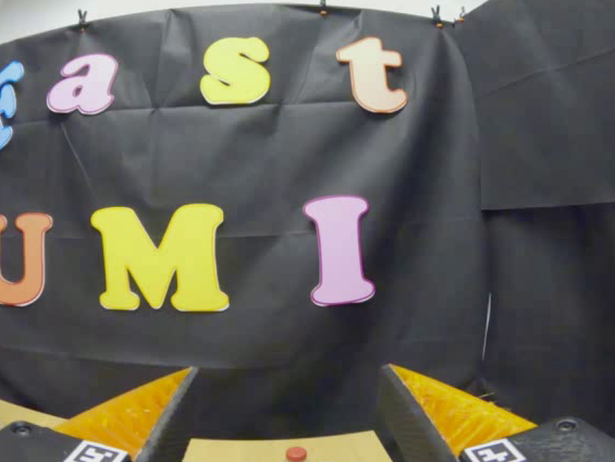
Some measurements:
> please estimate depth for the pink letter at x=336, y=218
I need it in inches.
34 in.
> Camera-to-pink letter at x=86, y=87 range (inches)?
30 in.
